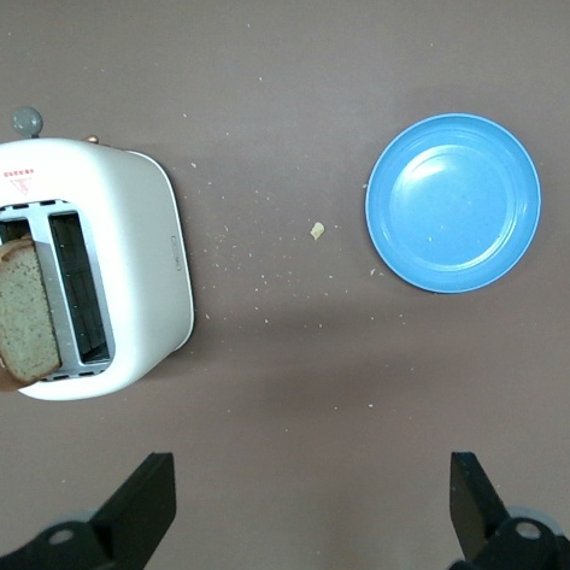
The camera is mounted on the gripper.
the blue plate span across: 8 inches
nearest to cam (the blue plate|the white toaster): the white toaster
